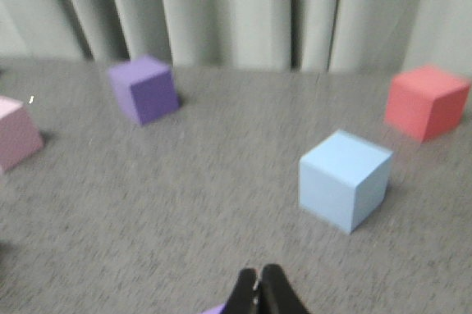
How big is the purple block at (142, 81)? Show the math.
True size ≈ 8.1 cm
Edge pixels: (135, 60), (155, 119)
Apparent size = √((155 − 135)² + (119 − 60)²) = 62 px
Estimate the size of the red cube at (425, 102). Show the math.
True size ≈ 8.8 cm
Edge pixels: (390, 88), (460, 117)
Apparent size = √((460 − 390)² + (117 − 88)²) = 76 px
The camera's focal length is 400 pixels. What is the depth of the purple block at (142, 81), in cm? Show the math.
Depth = focal length × true size / apparent size = 400 × 8.1 / 62 = 52.3 cm
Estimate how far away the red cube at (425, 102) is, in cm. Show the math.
Depth = focal length × true size / apparent size = 400 × 8.8 / 76 = 46.3 cm
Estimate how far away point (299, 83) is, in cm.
59.4
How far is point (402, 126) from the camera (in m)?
0.488
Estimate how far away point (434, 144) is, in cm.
46.9
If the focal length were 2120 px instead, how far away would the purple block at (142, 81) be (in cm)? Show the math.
Depth = focal length × true size / apparent size = 2120 × 8.1 / 62 = 277.0 cm
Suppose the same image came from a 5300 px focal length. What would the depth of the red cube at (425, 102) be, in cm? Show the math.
Depth = focal length × true size / apparent size = 5300 × 8.8 / 76 = 613.7 cm
